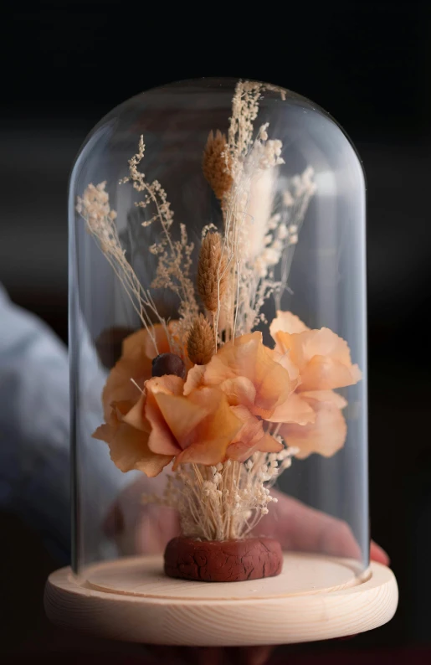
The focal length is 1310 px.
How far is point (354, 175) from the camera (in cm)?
54.7
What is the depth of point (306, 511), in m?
0.533
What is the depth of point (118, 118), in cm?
54.2
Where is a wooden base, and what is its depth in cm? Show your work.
Position in the image: (223, 605)
Opposite edges: (47, 605), (396, 600)
Apparent size = √((396 - 47)² + (605 - 600)²) = 349 px
True size ≈ 12.4 cm
Depth = focal length · true size / apparent size = 1310 · 12.4 / 349 = 46.5 cm
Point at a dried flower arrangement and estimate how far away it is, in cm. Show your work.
Position in the image: (220, 353)
Opposite edges: (217, 577), (240, 81)
Apparent size = √((240 - 217)² + (577 - 81)²) = 497 px
True size ≈ 19.1 cm
Depth = focal length · true size / apparent size = 1310 · 19.1 / 497 = 50.3 cm
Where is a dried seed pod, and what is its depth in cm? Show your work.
Position in the image: (212, 271)
Opposite edges: (212, 233), (212, 311)
Apparent size = 311 - 233 = 78 px
True size ≈ 3.0 cm
Depth = focal length · true size / apparent size = 1310 · 3.0 / 78 = 50.4 cm
